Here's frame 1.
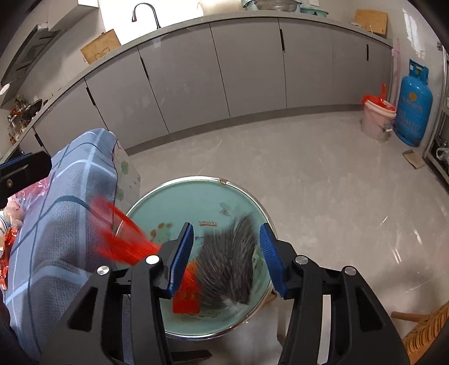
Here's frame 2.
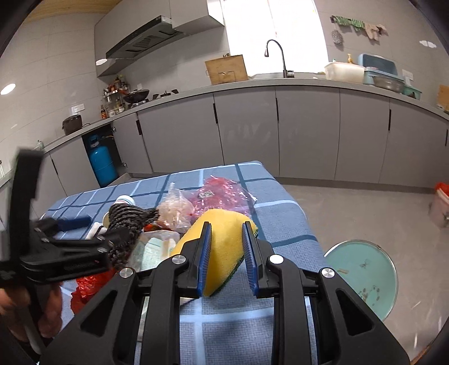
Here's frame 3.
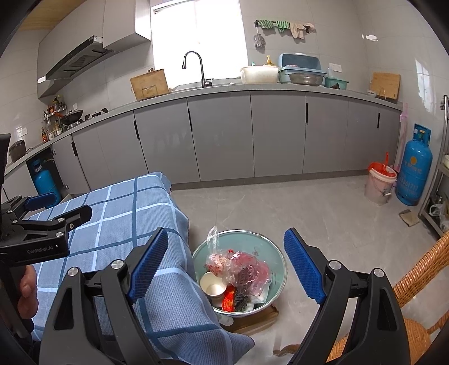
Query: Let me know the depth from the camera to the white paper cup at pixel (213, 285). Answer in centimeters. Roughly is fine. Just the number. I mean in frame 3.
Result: 39
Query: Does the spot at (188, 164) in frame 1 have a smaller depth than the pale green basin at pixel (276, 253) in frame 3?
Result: No
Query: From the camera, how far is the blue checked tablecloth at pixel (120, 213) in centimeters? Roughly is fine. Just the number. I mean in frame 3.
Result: 39
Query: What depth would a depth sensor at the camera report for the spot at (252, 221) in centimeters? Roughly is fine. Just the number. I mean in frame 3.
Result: 104
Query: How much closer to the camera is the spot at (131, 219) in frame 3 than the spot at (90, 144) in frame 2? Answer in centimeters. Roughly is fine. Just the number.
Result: 109
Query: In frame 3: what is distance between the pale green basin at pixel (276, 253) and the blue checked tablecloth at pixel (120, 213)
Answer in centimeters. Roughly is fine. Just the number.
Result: 41
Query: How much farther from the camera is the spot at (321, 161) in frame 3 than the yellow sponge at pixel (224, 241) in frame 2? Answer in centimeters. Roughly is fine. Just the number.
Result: 114
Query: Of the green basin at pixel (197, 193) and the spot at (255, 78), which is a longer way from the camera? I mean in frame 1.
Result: spot at (255, 78)
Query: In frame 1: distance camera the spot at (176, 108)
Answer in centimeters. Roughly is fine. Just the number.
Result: 99
